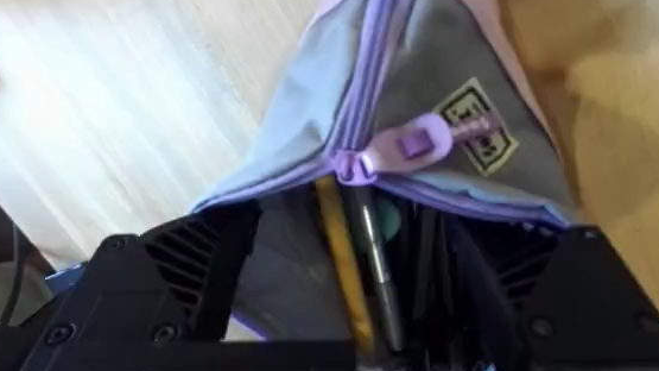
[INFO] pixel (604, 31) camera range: 175 millimeters.
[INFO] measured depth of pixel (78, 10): 242 millimeters.
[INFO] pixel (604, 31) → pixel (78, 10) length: 261 millimeters.
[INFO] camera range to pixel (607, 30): 175 millimeters.
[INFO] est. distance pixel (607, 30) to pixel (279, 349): 178 millimeters.
